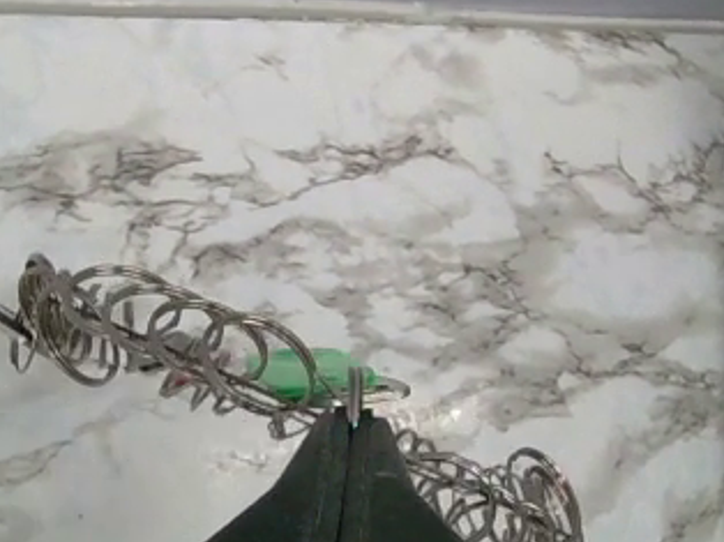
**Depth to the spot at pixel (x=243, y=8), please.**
About 474 mm

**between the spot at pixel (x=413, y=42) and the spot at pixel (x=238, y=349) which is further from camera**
The spot at pixel (x=413, y=42)

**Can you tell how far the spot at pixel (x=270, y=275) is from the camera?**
About 446 mm

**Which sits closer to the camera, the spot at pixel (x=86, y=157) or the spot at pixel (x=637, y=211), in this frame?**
The spot at pixel (x=86, y=157)

